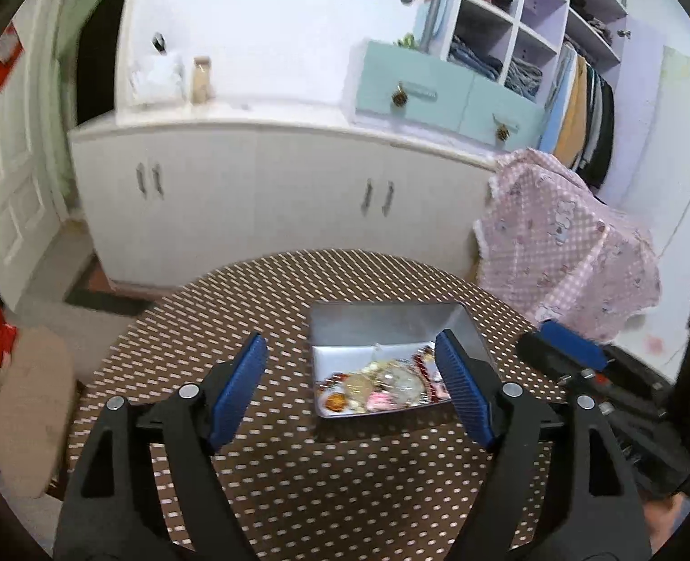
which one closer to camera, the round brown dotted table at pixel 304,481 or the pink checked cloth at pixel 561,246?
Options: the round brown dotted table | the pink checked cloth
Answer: the round brown dotted table
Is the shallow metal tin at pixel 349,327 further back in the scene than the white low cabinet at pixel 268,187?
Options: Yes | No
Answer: No
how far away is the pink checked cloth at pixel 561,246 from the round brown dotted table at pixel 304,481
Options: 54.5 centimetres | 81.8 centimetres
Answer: 81.8 centimetres
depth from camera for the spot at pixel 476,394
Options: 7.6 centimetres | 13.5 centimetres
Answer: 7.6 centimetres
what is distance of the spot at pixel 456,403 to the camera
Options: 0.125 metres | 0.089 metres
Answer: 0.089 metres
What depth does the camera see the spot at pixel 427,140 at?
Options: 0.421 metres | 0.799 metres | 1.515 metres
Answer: 0.799 metres
